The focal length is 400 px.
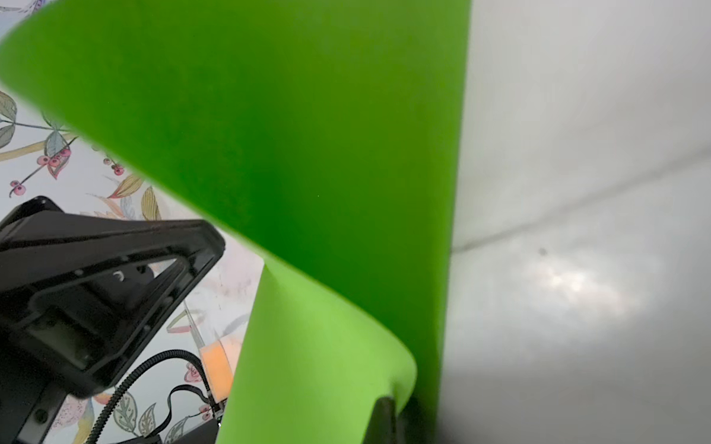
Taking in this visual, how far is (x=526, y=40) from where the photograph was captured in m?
0.042

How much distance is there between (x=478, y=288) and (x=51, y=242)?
0.573 ft

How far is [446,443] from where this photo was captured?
88mm

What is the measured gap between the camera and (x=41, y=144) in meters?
0.590

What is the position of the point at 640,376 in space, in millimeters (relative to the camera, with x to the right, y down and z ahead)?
(33, 17, 44)

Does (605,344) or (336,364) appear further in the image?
(336,364)

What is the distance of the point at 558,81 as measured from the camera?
0.040m

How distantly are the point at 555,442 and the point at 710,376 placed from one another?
29 mm

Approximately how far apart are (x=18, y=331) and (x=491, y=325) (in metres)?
0.178

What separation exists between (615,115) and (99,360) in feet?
0.670

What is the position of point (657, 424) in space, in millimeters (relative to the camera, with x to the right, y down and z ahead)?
(35, 22, 45)

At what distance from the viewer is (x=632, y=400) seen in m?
0.046

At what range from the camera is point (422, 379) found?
0.084 metres

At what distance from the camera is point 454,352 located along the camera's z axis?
75 mm

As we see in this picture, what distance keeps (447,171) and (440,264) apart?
1.7 cm

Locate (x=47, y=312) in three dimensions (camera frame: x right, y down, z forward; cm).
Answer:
(-11.8, 3.2, 16.9)

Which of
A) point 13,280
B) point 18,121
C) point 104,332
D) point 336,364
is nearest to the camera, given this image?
point 336,364

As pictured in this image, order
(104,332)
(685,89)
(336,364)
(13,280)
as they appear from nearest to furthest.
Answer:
(685,89) < (336,364) < (13,280) < (104,332)

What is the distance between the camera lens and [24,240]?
17.1 centimetres

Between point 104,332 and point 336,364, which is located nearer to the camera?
point 336,364

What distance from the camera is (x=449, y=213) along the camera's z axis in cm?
6.4

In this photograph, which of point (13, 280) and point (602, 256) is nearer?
point (602, 256)

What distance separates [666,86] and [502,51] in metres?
0.018
